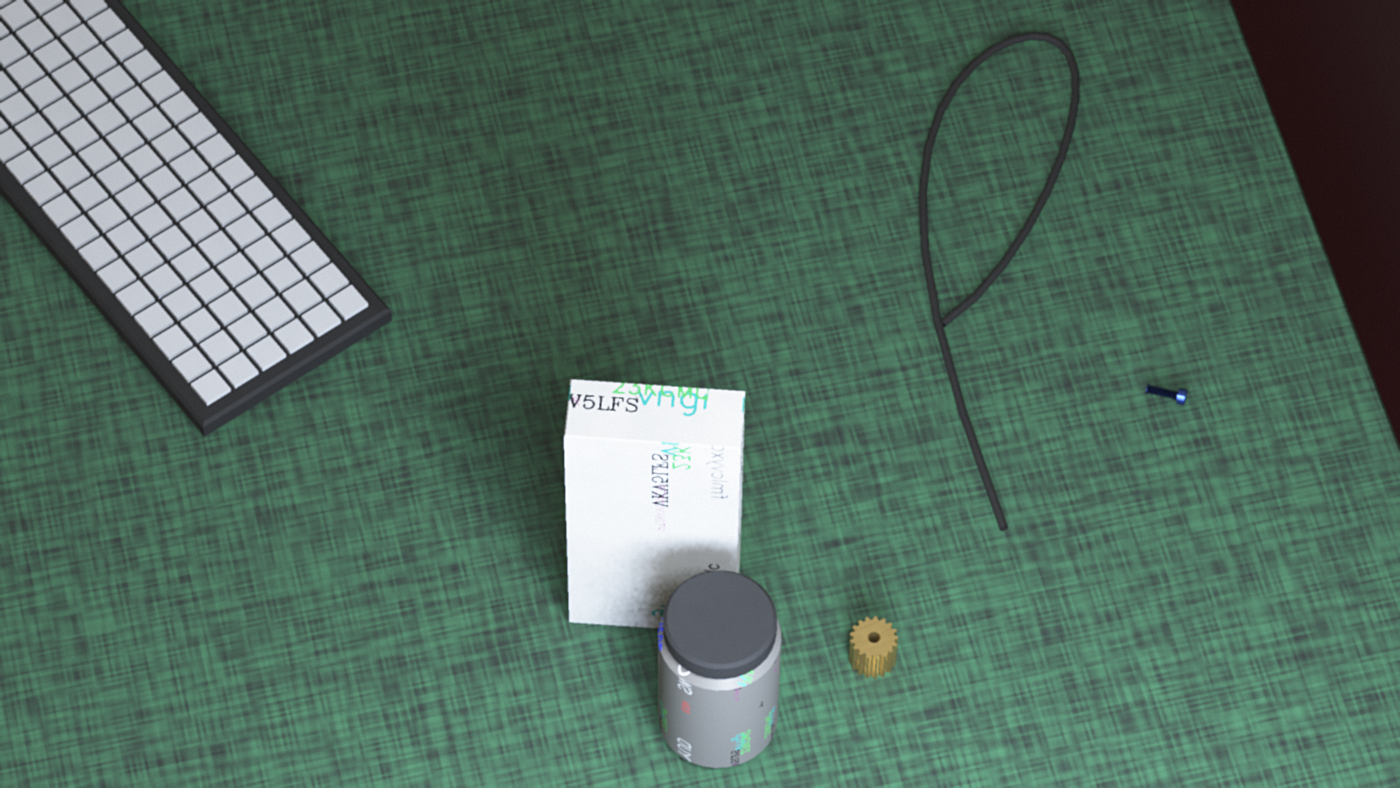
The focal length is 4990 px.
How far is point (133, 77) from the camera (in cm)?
293.3
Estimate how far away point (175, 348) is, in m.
2.828
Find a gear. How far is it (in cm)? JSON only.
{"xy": [873, 647], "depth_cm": 272.1}
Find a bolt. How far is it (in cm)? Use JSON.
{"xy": [1168, 393], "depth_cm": 283.0}
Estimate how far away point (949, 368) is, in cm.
284.0
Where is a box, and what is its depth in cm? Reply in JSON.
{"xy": [648, 495], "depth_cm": 263.3}
